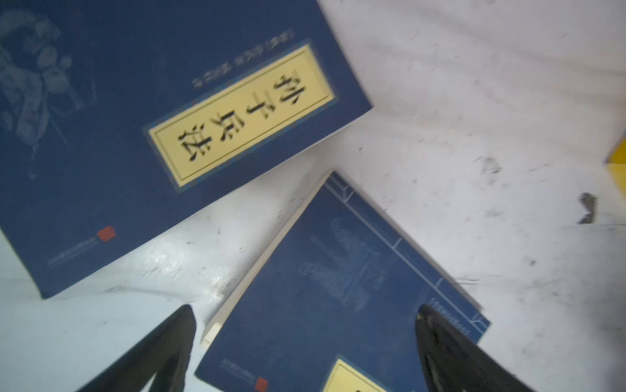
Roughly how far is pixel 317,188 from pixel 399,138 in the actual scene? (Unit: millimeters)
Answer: 70
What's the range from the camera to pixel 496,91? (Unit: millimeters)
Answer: 166
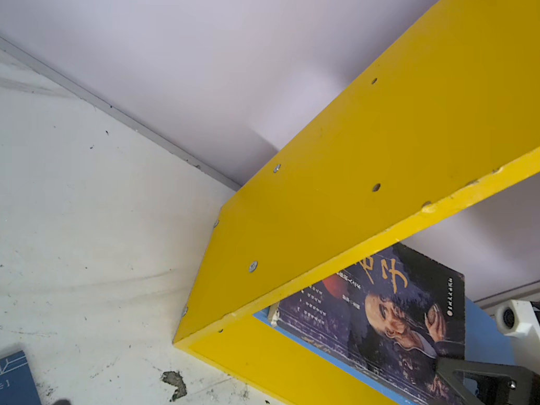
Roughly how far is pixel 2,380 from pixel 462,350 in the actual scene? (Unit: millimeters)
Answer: 429
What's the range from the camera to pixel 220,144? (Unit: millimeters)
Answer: 534
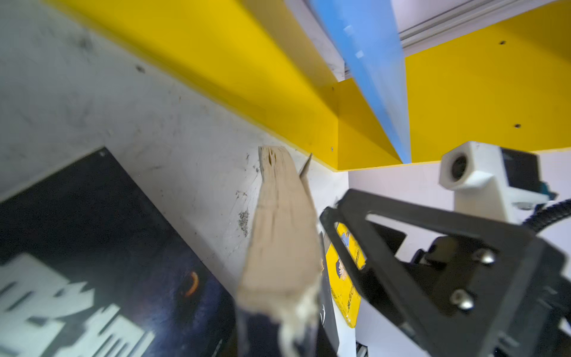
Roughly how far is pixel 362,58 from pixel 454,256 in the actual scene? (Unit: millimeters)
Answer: 126
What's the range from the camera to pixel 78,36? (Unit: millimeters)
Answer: 133
